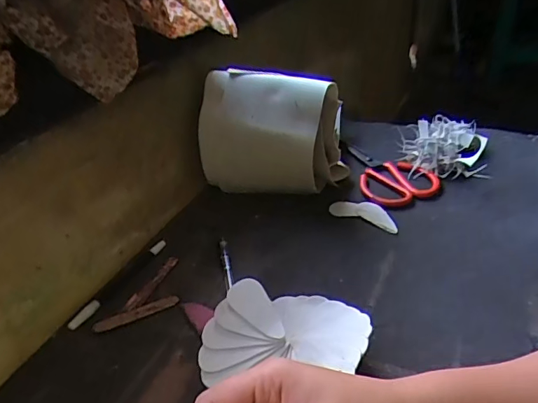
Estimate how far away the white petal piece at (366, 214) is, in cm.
58.5
